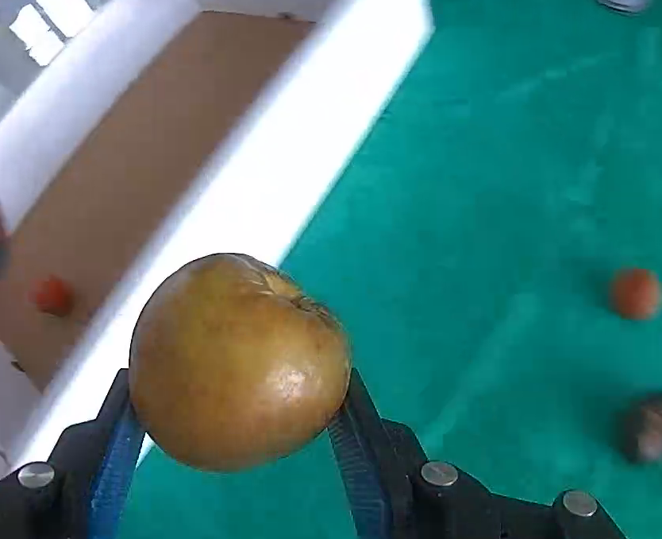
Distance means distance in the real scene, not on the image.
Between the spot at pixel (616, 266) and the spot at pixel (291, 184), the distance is 0.224 metres.
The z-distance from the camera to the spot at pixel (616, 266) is 0.279 metres.
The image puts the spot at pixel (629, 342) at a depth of 0.258 metres.
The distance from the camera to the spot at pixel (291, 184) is 0.321 metres.
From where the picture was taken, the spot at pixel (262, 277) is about 0.096 metres away.
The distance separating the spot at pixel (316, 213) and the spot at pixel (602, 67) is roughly 0.278 metres.
